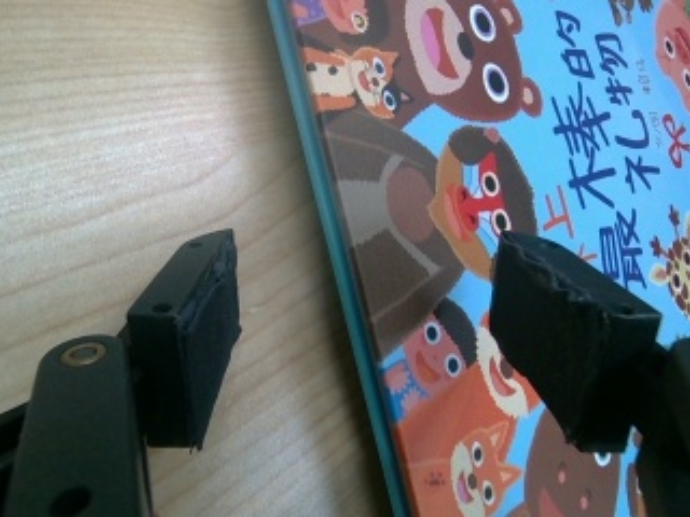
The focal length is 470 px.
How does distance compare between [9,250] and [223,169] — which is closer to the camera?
[9,250]

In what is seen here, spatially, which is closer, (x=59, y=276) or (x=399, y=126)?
(x=59, y=276)

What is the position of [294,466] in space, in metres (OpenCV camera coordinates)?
(-0.012, 0.048, 0.107)

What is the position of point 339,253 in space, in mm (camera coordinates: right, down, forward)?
(-1, -1, 94)

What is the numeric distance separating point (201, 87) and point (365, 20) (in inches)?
1.61

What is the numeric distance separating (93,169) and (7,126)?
0.017 m

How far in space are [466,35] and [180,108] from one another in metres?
0.082

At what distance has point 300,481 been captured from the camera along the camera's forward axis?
10.7cm

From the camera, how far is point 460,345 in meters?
0.105

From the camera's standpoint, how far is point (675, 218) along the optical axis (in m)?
0.192

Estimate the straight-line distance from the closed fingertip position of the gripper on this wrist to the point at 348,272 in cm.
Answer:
2.0

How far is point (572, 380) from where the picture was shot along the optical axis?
7.5cm

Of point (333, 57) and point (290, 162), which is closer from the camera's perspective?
point (333, 57)

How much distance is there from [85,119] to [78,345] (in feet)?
0.174

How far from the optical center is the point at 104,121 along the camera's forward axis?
0.310ft

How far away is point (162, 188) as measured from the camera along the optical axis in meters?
0.099

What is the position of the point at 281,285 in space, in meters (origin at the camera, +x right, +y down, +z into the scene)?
(-0.015, 0.006, 0.112)

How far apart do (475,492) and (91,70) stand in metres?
0.120

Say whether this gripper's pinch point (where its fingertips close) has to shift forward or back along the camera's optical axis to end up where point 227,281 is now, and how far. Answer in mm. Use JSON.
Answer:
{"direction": "back", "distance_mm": 33}

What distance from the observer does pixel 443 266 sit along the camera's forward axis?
4.17 inches

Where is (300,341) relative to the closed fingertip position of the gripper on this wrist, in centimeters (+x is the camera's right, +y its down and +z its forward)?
(-1.5, 1.4, 0.0)

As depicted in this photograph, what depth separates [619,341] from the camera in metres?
0.068

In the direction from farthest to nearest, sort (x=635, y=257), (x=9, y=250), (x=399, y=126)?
(x=635, y=257) > (x=399, y=126) > (x=9, y=250)

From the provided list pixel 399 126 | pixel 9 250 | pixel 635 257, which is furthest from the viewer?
pixel 635 257

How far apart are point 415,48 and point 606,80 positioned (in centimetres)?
10.5

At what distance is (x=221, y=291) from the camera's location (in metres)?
0.076

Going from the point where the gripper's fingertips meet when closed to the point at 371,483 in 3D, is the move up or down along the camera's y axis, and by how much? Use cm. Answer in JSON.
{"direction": "down", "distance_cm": 5.0}
